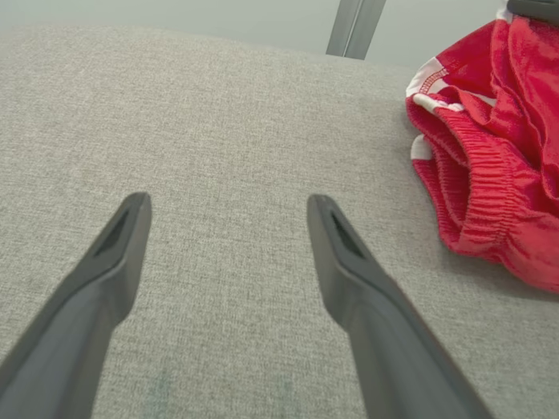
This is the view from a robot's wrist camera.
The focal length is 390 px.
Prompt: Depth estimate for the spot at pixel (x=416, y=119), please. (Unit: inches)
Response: ~10.0in

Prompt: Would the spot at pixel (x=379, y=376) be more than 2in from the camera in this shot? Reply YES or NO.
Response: YES

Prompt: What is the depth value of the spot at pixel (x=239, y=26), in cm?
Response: ~68.4cm

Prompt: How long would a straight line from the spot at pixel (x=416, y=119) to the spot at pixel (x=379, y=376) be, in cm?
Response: ~21.3cm

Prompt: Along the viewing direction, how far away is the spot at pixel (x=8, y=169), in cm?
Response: ~20.4cm

